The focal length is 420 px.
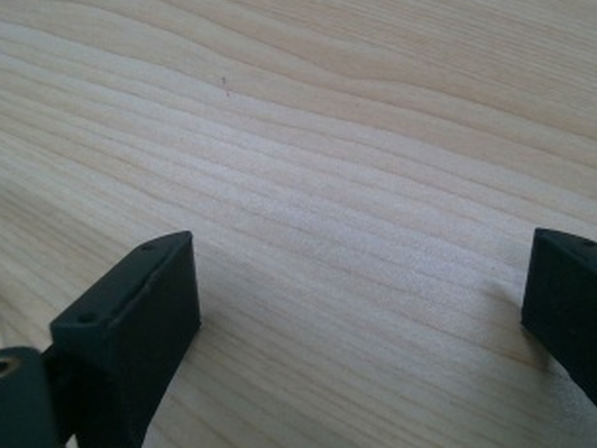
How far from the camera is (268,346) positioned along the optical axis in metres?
0.108

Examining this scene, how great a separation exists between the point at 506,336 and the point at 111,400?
90 mm

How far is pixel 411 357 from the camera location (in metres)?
0.104

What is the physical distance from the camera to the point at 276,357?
0.106 meters

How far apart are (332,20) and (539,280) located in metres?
0.123

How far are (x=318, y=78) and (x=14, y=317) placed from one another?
0.380 feet

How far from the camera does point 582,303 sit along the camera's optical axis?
7.0 cm

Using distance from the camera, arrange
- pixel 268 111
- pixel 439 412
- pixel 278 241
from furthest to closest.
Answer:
pixel 268 111 → pixel 278 241 → pixel 439 412

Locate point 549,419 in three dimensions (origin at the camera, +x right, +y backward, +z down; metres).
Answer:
(0.059, -0.095, 0.046)

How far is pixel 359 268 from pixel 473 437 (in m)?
0.049

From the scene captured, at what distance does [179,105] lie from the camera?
14.4 cm

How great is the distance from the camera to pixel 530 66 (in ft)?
0.472

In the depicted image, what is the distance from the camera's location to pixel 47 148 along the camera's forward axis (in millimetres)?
140

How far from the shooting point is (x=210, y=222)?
125mm

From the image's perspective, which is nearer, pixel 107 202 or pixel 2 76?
pixel 107 202

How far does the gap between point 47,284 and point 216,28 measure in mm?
105

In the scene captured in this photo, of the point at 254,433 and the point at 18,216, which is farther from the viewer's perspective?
the point at 18,216

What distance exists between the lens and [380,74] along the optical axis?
146 mm

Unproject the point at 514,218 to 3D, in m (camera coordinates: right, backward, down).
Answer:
(0.063, -0.119, -0.002)

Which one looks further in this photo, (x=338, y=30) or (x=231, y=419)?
(x=338, y=30)

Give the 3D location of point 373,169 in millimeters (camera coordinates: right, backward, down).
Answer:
(23, -129, -17)

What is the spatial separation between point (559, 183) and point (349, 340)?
0.262 feet

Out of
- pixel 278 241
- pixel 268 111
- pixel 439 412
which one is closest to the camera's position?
pixel 439 412
